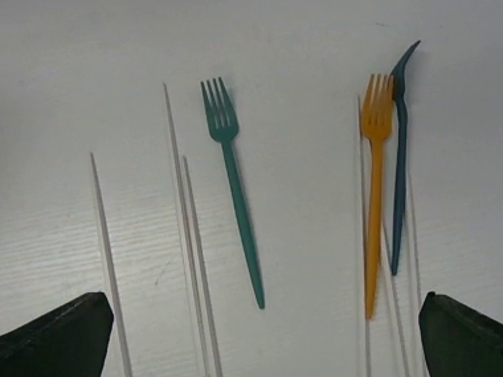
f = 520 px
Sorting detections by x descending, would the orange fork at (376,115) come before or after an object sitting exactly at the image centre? before
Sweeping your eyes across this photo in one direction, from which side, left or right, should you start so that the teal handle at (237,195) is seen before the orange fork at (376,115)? left
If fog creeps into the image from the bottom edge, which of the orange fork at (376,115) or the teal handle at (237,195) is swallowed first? the teal handle
